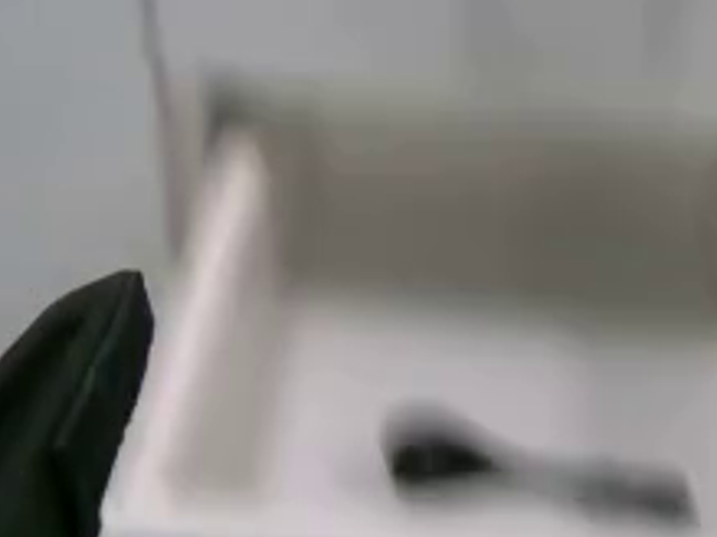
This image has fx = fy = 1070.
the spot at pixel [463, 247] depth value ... 0.72 meters
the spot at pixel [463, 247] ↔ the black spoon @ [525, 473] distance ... 0.19 meters
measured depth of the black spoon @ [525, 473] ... 0.58 meters
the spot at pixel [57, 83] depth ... 0.55 meters
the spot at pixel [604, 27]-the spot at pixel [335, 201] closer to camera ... the spot at pixel [604, 27]
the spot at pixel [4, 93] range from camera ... 0.56 meters
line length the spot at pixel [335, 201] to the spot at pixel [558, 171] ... 0.16 meters
